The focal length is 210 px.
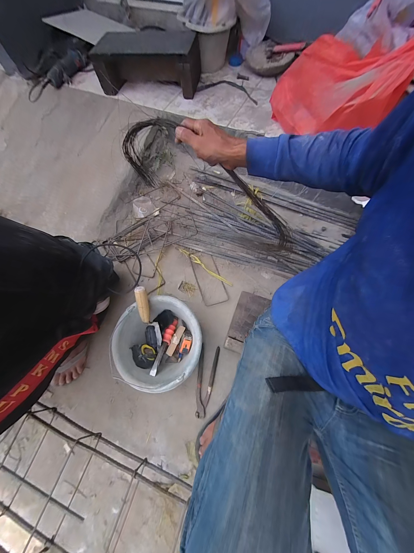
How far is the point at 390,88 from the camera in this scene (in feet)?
1.815

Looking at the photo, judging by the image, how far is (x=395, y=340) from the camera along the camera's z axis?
0.655 feet

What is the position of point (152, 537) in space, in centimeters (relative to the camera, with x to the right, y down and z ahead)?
(-14.4, 69.4, 55.3)

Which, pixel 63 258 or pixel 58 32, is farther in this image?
pixel 58 32

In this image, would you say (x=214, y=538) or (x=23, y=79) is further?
(x=23, y=79)

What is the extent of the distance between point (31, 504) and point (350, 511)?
0.826 meters

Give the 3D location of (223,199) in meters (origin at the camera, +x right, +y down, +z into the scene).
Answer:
(0.072, -0.340, 0.916)

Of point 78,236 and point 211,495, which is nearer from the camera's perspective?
point 211,495

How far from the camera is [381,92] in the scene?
0.563m

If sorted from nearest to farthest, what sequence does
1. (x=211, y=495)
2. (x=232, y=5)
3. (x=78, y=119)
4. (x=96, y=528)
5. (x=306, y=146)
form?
(x=211, y=495) < (x=306, y=146) < (x=96, y=528) < (x=232, y=5) < (x=78, y=119)

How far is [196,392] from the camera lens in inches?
26.68

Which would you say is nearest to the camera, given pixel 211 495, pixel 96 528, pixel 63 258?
pixel 211 495

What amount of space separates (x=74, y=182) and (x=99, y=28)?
0.852 m

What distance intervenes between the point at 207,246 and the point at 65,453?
32.79 inches

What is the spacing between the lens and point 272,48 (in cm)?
84.2

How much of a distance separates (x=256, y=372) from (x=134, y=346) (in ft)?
1.371

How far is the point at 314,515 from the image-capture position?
0.486m

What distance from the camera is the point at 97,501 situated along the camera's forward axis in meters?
0.590

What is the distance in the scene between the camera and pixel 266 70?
868mm

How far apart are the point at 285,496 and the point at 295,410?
11.7 cm

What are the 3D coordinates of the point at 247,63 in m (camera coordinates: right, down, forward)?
(0.172, -0.915, 0.892)

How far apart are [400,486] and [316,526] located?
30.6 centimetres

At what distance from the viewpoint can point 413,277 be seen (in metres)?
0.168
